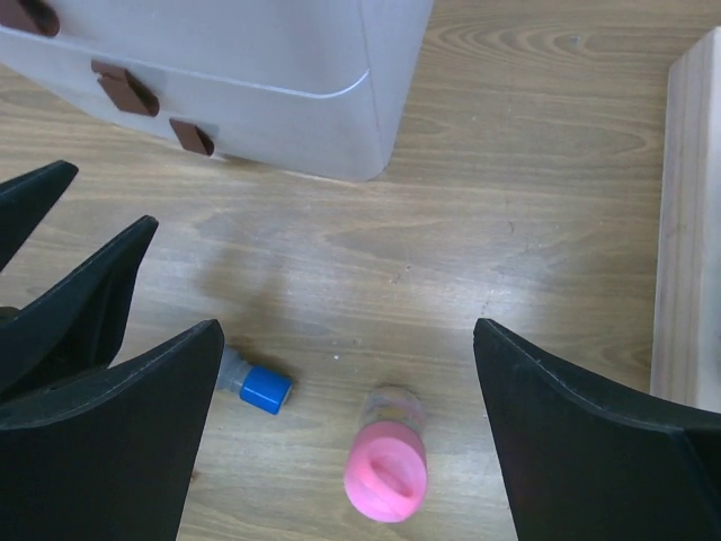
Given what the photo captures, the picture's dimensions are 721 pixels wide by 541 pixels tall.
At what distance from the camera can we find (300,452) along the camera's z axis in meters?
0.344

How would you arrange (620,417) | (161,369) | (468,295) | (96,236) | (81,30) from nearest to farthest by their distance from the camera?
(620,417)
(161,369)
(81,30)
(468,295)
(96,236)

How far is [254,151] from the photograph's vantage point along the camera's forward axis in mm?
328

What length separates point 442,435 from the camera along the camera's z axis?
1.098 ft

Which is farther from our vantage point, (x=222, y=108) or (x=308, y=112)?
(x=222, y=108)

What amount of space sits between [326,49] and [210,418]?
29.5cm

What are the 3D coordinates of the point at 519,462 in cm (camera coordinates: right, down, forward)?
(3.8, 4.6, 10.7)

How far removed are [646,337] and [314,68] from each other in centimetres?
30.2

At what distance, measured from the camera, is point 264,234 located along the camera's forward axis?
1.169 ft

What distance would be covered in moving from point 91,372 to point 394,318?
204mm

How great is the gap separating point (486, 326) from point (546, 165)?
9.70 inches

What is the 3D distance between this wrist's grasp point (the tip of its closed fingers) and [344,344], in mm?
200

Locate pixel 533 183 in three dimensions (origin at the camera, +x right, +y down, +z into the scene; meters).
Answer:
(0.131, -0.069, 0.339)

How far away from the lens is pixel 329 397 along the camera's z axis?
1.129 ft

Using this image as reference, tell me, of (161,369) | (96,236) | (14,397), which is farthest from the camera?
(96,236)

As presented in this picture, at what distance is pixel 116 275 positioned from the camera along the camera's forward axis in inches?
8.61

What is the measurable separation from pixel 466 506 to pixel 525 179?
0.827 feet

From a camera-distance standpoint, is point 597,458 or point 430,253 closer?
point 597,458

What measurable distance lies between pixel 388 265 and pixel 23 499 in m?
0.293

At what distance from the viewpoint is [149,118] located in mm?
319

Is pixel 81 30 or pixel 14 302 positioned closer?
pixel 81 30

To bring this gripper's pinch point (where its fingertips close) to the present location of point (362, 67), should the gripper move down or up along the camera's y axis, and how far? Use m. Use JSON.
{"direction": "up", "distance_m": 0.109}

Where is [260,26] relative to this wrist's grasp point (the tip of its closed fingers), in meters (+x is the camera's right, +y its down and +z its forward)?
(-0.030, -0.105, 0.003)

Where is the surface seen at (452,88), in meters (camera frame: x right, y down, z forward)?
(0.070, -0.146, 0.349)

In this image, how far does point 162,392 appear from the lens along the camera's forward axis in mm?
107

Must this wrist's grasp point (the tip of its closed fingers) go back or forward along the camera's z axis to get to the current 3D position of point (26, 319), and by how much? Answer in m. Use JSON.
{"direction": "forward", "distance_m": 0.027}

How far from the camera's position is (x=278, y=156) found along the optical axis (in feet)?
1.066
